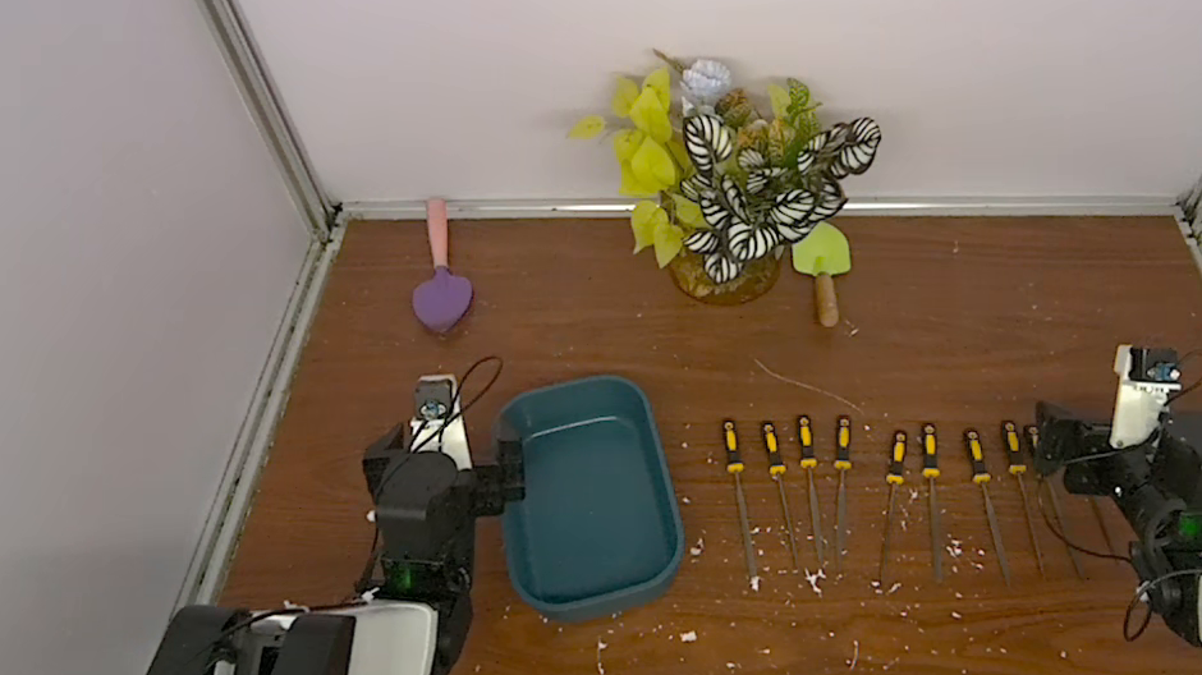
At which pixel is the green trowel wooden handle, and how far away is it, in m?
(826, 255), 1.193 m
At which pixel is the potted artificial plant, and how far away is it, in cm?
(719, 180), 90.1 cm
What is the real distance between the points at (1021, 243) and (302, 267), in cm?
95.9
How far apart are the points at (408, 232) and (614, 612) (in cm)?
58.9
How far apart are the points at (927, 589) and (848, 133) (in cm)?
46.4
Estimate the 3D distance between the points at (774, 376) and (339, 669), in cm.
65.5
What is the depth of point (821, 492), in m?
0.971
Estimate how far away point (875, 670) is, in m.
0.858
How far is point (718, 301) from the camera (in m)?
1.138
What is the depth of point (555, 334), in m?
1.124
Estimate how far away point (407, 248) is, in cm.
120.7
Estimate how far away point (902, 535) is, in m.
0.946
